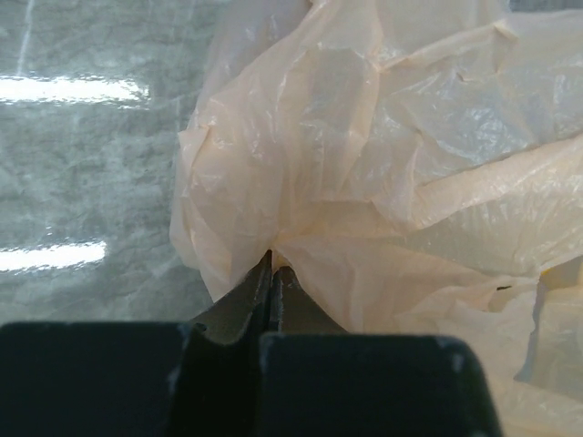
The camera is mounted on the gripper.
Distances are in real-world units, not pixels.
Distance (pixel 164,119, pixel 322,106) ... 0.087 metres
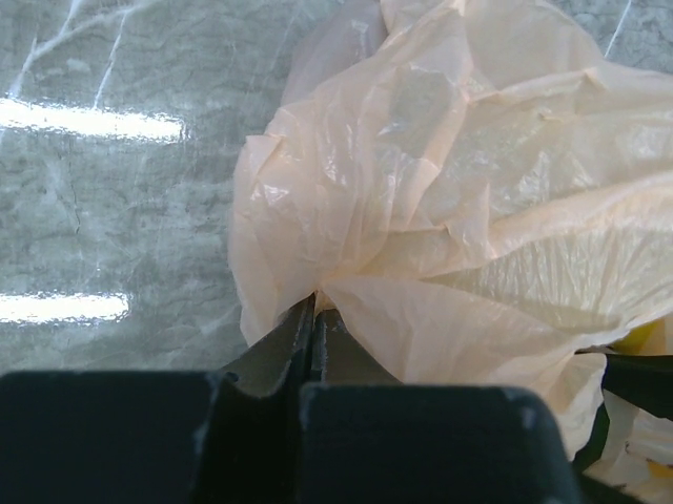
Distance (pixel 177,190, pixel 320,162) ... 0.073 metres
